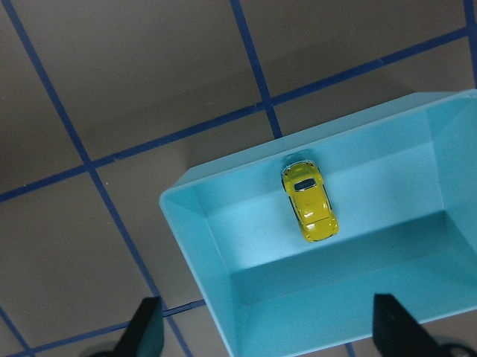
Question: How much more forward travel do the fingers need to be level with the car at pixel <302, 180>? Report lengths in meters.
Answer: 0.251 m

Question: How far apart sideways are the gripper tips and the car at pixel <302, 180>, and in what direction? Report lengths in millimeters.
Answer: right: 60 mm

